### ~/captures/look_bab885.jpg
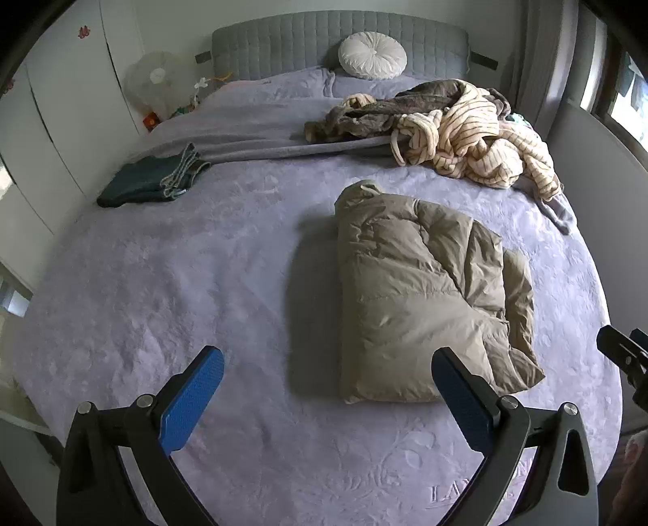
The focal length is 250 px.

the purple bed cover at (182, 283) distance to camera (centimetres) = 43
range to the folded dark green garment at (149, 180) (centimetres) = 59
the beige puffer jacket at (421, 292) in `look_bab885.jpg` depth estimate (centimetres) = 30
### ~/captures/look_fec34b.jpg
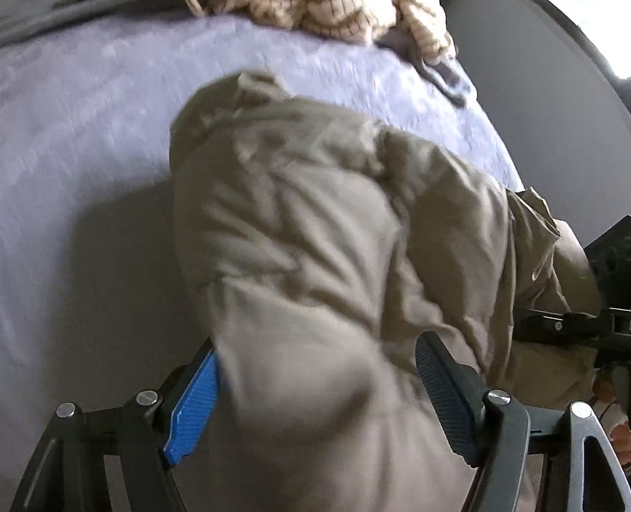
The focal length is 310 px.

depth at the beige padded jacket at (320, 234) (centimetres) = 15
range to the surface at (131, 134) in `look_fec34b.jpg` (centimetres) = 27
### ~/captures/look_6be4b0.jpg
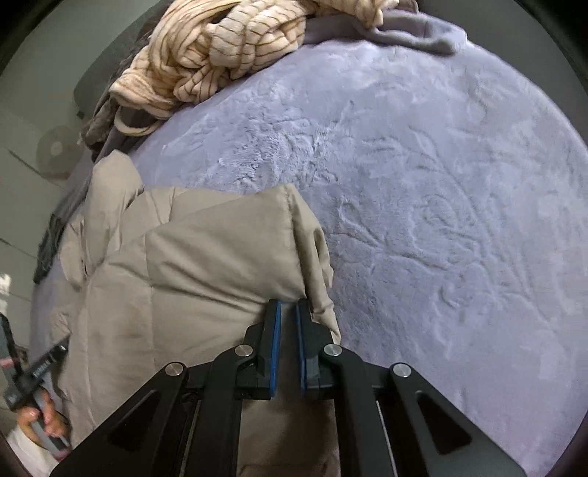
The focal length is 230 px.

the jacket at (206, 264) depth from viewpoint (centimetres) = 12
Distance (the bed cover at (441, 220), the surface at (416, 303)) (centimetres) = 5
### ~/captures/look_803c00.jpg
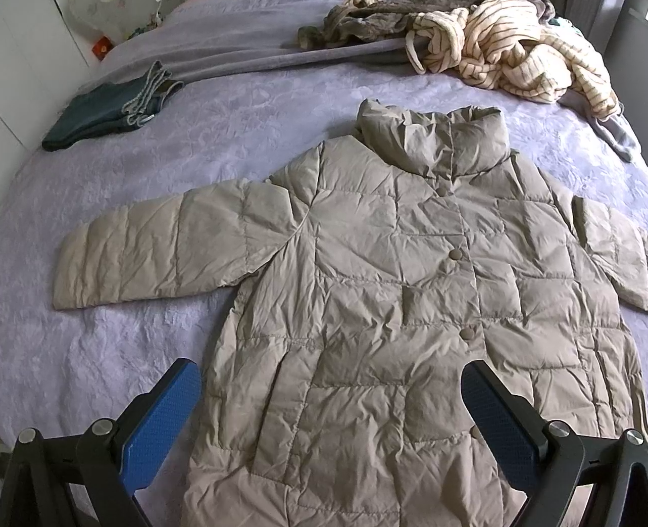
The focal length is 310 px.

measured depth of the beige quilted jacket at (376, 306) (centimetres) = 27
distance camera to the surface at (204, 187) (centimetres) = 36
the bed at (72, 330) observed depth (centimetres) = 32
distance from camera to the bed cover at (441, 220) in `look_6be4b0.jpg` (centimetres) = 11
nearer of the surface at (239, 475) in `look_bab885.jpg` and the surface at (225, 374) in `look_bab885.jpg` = surface at (239, 475) in `look_bab885.jpg`
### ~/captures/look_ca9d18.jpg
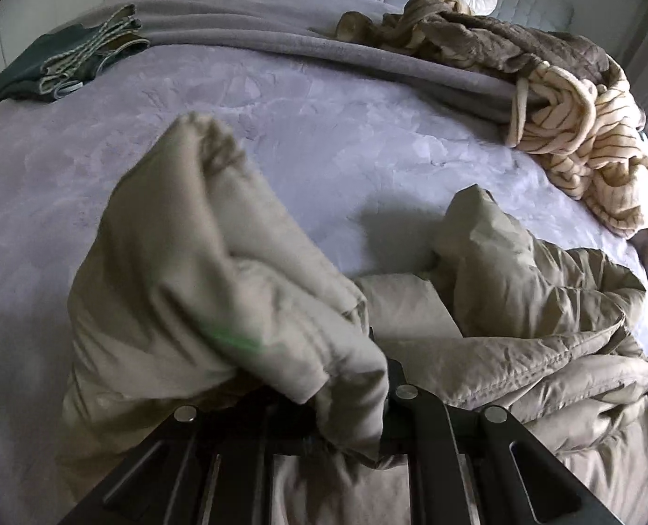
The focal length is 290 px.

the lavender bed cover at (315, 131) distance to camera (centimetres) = 24
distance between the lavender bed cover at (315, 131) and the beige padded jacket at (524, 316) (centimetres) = 22
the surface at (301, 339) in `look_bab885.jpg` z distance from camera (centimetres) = 39
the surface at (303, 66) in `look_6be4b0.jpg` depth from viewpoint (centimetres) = 22
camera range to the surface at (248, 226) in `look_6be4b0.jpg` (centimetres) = 12
